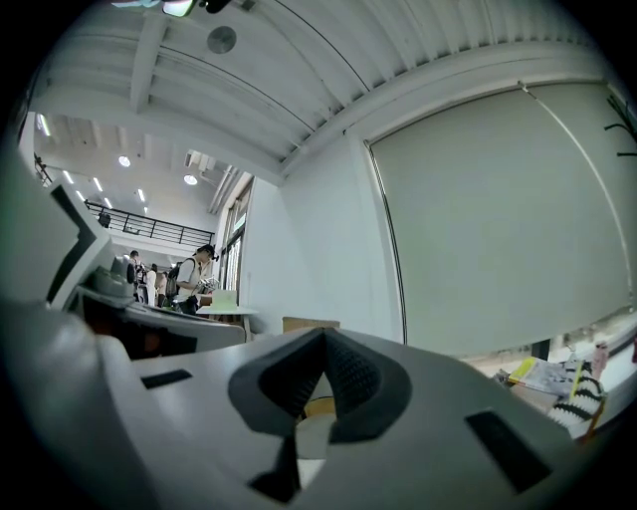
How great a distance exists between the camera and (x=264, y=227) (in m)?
2.044

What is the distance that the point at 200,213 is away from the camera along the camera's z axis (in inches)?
224.47

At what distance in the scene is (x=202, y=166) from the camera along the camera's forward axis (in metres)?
4.169

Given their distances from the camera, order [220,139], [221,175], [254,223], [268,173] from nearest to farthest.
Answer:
[220,139] < [268,173] < [254,223] < [221,175]

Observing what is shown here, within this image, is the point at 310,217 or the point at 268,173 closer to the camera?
the point at 310,217

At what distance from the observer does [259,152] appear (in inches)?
61.41

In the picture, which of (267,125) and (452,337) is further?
(267,125)

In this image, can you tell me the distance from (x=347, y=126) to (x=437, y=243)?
1349mm

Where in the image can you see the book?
(537, 374)

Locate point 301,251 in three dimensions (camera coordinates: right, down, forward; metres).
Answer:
(-0.197, -0.044, 1.365)

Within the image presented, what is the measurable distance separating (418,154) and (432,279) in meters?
0.947

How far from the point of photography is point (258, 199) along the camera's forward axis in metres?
2.491

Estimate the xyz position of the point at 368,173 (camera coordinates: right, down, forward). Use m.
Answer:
(0.342, -0.613, 1.006)

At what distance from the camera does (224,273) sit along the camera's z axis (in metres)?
4.574

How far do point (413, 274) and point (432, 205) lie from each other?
47.7cm

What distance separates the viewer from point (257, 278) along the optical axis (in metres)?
1.919

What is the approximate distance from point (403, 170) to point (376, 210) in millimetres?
485

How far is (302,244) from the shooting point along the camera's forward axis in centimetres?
137.6
